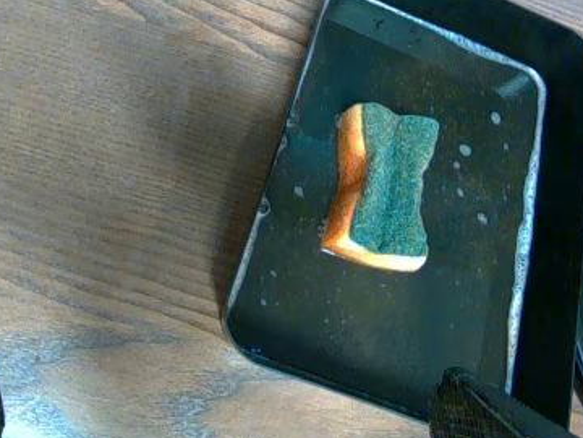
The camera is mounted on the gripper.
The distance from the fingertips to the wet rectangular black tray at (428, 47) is 33.4 cm.
